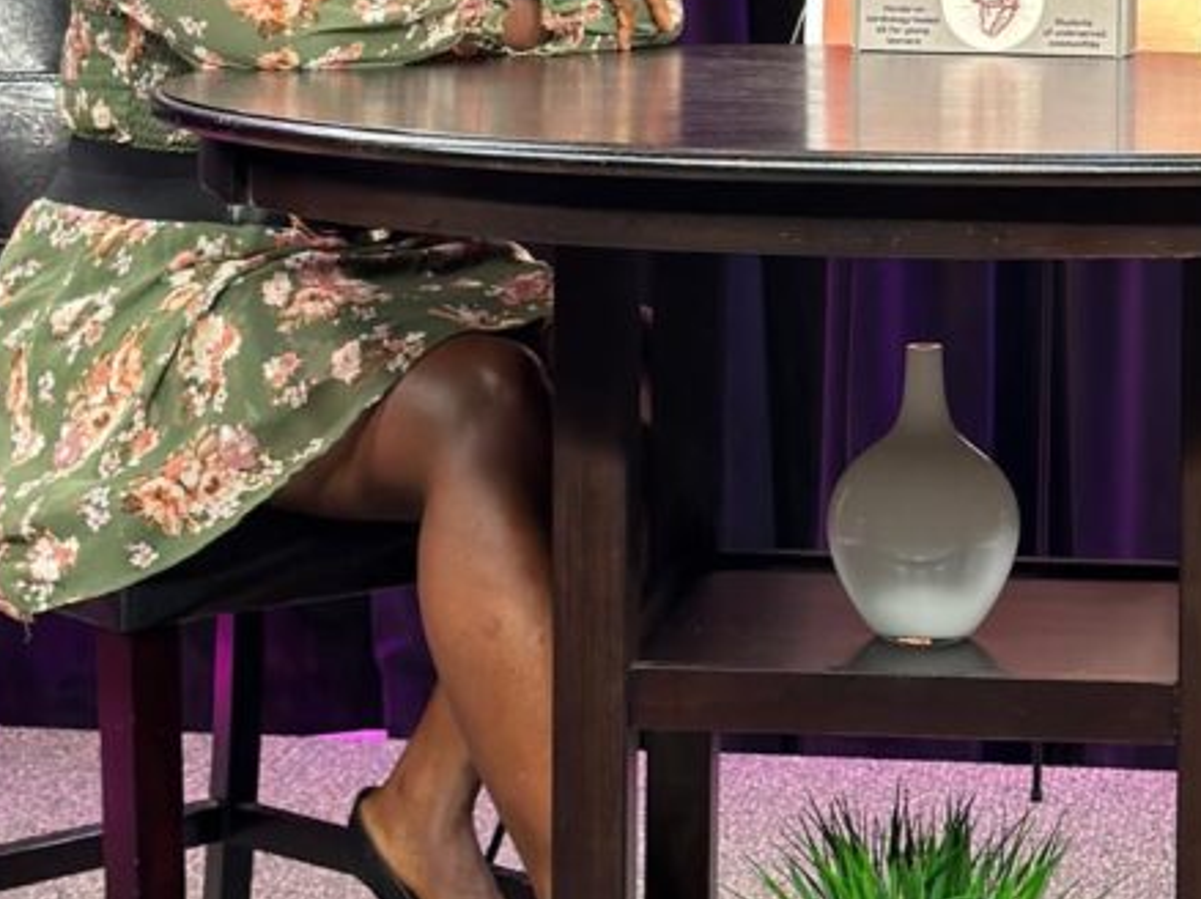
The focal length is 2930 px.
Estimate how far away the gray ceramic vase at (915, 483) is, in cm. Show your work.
Edges: (922, 343), (922, 648)
Physical span ≈ 20.1 cm
Span in pixels = 648 - 343 = 305 px
Distance from the camera = focal length · physical span / span in pixels = 2930 · 20.1 / 305 = 193.1 cm
